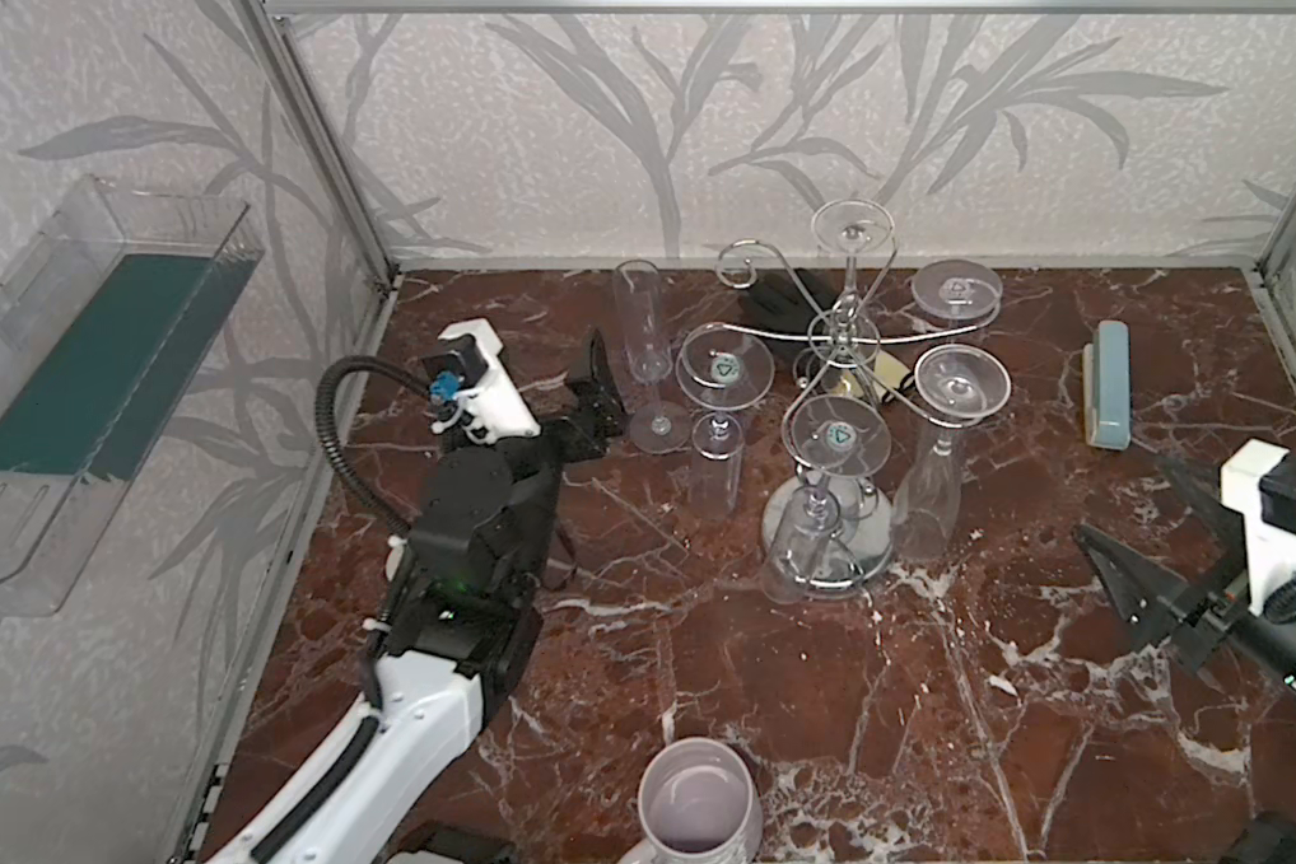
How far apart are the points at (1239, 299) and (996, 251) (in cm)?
31.6
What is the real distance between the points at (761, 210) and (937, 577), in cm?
52.0
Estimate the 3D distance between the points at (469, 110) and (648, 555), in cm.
55.8
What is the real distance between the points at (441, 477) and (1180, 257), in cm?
104.9
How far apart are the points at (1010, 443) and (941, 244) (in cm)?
31.9
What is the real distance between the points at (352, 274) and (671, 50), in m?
0.530
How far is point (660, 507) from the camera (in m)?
1.010
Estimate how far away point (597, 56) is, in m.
1.048
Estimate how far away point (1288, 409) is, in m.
1.097
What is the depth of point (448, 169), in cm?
116.4
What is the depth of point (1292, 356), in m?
1.190
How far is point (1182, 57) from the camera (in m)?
1.061
